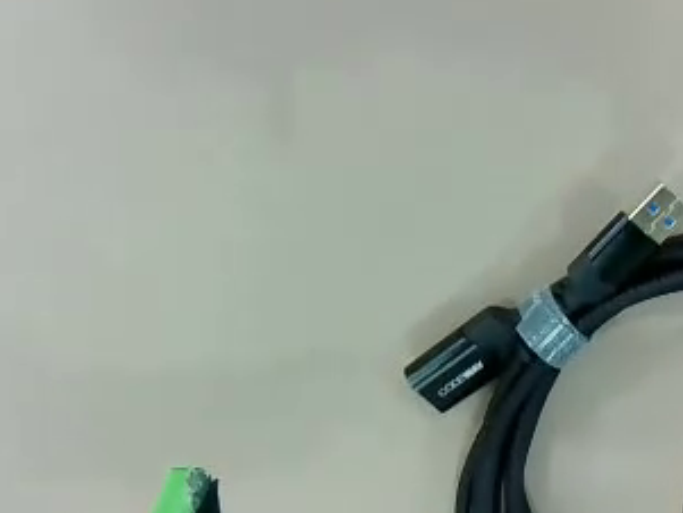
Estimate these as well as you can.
the spot at pixel (575, 110) vs the spot at pixel (105, 303) closest = spot at pixel (575, 110)
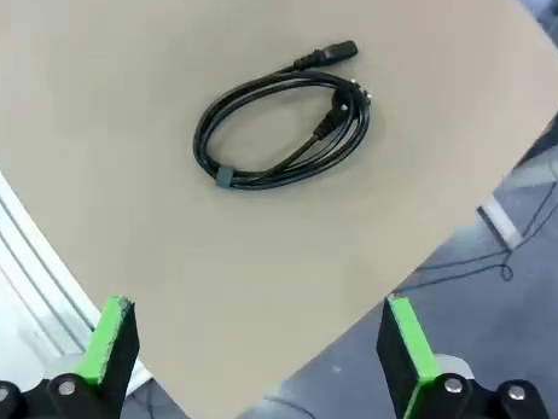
the spot at pixel (87, 301) vs the spot at pixel (261, 250) closest = spot at pixel (261, 250)
